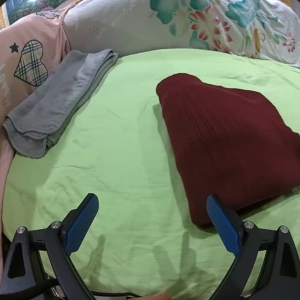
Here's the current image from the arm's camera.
quick check: the dark red knit garment @ [229, 143] or the light green sheet @ [118, 161] closer to cam?

the dark red knit garment

quick check: the folded grey towel @ [60, 106] or pixel [222, 264] closer to cam?

pixel [222, 264]

quick check: pixel [36, 172] or pixel [221, 110] closer to cam?

pixel [221, 110]

quick check: pixel [102, 93] or pixel [210, 132] closer to cam?

pixel [210, 132]

quick check: pixel [76, 118] or pixel [213, 121] closer to cam?

pixel [213, 121]

Tell me how far it is between the light green sheet @ [118, 161] and the dark red knit garment @ [229, 143]. A rough figure will do.

164 millimeters

